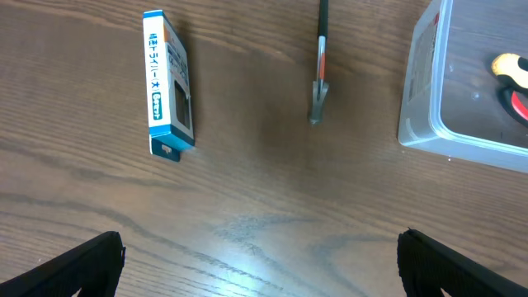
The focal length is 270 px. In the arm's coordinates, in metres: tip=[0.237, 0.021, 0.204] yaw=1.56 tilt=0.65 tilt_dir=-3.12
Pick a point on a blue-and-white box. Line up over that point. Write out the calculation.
Blue-and-white box: pixel (166, 52)
Going straight down, the gripper lands at: (269, 214)
Offset right in the picture ≈ -0.104 m
Offset up in the picture ≈ 0.159 m
Picture right, in the arm's axes = (cos(yaw), sin(yaw)) = (cos(1.56), sin(1.56)) = (0.011, 1.000)
Picture up, in the arm's axes = (-sin(yaw), cos(yaw)) = (-1.000, 0.011)
Move = offset right · picture right + offset up · picture up = -0.104 · (0.011, 1.000) + 0.159 · (-1.000, 0.011) = (-0.160, -0.102) m
Goal = tip + move = (0.237, 0.021) + (-0.160, -0.102) = (0.077, -0.081) m
Length of the move = √((-0.160)² + (-0.102)²) = 0.190 m
Lined up before moving (within 0.02 m)? 0.190 ≥ 0.02, so no
